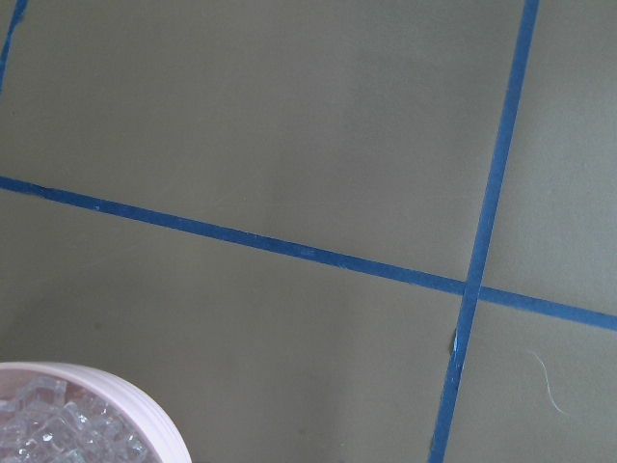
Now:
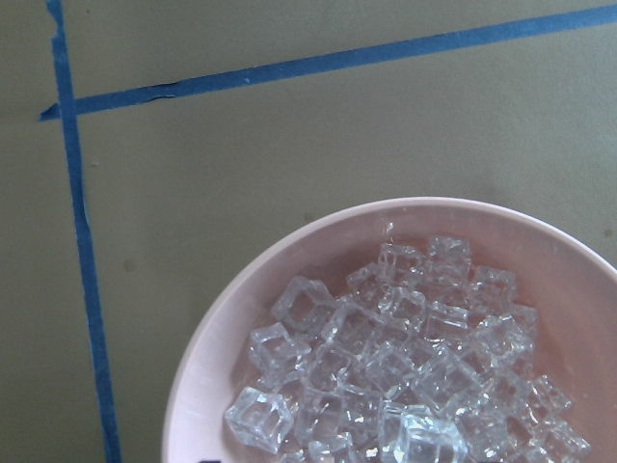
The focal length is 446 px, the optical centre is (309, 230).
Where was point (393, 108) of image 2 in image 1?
[189, 272]
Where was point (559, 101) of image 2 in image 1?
[308, 318]
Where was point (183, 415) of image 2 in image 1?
out of view
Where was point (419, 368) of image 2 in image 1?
out of view
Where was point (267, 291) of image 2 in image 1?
[7, 379]
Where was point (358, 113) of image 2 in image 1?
[162, 264]
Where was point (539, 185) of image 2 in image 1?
[268, 375]
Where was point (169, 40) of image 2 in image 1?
[58, 156]
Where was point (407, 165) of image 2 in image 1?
[180, 318]
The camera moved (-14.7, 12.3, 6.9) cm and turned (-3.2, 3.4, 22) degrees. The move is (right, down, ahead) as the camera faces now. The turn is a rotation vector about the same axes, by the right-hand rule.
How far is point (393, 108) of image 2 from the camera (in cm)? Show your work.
Match in image 1: (189, 272)
Lens distortion: small
With the camera's turn undone = (189, 272) rotated by (3.2, -3.4, -22) degrees = (182, 295)
Shift in x = 182 − 393 = -211 px
Pixels from centre = 182 − 309 = -127 px
Depth = (focal length × move right − pixels from centre × move ahead) / shift = (446 × (-14.7) − (-127) × 6.9) / (-211) = (-6556.2 − (-876.3)) / (-211) = -5679.9 / (-211) = 26.9 cm
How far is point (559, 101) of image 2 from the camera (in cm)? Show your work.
Match in image 1: (308, 318)
Lens distortion: small
With the camera's turn undone = (308, 318) rotated by (3.2, -3.4, -22) degrees = (310, 292)
Shift in x = 310 − 559 = -249 px
Pixels from centre = 310 − 309 = 1 px
Depth = (focal length × move right − pixels from centre × move ahead) / shift = (446 × (-14.7) − 1 × 6.9) / (-249) = (-6556.2 − 6.9) / (-249) = -6563.1 / (-249) = 26.4 cm
